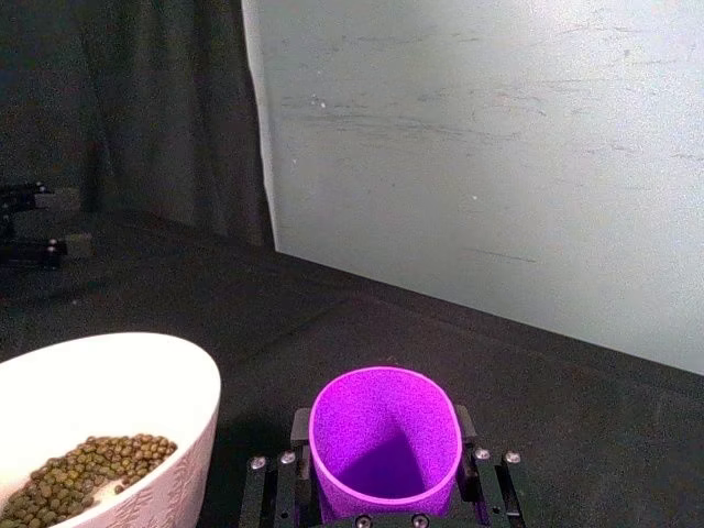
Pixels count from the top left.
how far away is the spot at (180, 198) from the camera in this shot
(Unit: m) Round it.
0.90
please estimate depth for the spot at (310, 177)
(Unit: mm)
900
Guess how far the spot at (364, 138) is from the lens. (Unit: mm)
791
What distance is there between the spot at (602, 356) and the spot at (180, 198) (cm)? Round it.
81
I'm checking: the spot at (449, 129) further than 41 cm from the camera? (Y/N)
Y.
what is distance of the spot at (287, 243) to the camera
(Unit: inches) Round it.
40
